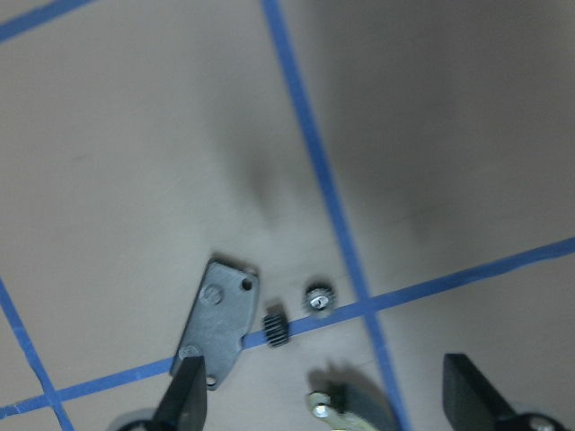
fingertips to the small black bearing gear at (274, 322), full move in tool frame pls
The hand-frame displacement from the fingertips to the small black bearing gear at (274, 322) is 2.4cm left, 2.6cm down and 11.5cm forward.

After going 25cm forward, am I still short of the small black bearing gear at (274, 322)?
No.

